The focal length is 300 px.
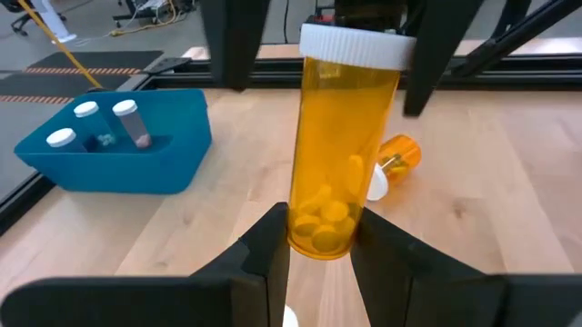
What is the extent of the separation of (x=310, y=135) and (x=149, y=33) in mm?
4034

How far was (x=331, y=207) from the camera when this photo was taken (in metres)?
0.081

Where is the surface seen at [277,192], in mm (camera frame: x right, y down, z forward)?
(-16, 28, 314)

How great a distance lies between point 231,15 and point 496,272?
261 mm

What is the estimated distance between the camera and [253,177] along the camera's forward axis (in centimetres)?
33.5

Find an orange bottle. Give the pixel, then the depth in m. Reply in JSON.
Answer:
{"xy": [343, 163], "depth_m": 0.074}

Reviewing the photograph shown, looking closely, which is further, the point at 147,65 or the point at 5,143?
the point at 147,65

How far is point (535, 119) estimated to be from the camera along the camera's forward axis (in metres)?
0.351

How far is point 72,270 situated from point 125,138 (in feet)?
0.670

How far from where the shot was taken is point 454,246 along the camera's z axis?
9.71 inches

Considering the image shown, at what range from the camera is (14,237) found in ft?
1.014

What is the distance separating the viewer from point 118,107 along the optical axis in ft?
1.178

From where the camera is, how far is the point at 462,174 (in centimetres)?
30.2

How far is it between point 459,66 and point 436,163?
0.175 meters

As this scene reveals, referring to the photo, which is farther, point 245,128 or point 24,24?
point 24,24

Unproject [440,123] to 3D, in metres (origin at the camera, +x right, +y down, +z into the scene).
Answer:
(0.184, -0.054, 0.367)

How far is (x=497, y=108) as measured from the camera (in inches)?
14.76

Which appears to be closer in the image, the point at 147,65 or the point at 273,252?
the point at 273,252
